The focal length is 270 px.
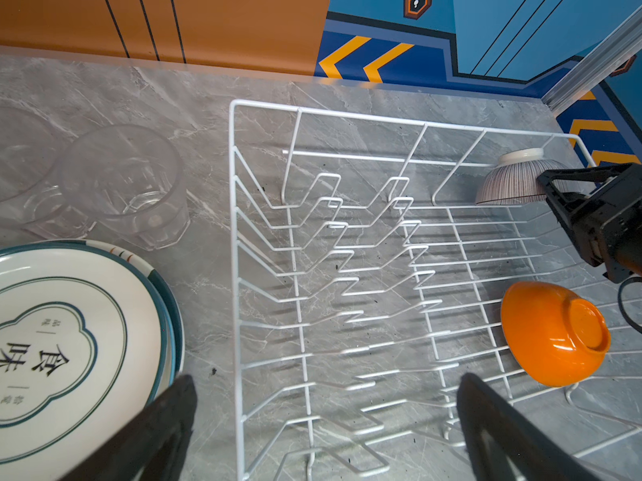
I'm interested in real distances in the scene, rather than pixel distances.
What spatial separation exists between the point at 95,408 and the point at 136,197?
0.190 metres

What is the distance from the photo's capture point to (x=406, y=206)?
38.8 centimetres

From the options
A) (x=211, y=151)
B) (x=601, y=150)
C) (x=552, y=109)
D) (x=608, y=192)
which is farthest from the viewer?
(x=552, y=109)

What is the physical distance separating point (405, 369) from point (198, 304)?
23.1 cm

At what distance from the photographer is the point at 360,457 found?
0.263m

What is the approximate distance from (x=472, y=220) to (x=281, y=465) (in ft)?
1.254

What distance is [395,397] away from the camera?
29.0cm

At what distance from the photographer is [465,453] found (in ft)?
0.936

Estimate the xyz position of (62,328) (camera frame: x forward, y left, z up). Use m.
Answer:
(0.219, 0.203, -0.065)

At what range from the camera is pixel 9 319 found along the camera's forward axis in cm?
21.4

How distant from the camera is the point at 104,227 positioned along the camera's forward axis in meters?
0.283

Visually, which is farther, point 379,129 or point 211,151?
point 379,129

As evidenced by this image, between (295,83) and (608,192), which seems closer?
(608,192)

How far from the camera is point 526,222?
433 mm

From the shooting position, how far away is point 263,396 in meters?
0.262

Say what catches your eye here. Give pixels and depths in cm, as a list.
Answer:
- tumblers (128, 183): 30.4 cm
- plates (45, 346): 21.2 cm
- back bowl (512, 178): 30.8 cm
- orange bowl (549, 333): 28.6 cm

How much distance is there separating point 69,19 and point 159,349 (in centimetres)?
40.7

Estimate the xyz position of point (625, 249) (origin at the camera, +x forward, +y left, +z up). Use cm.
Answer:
(22.0, -25.8, -0.7)
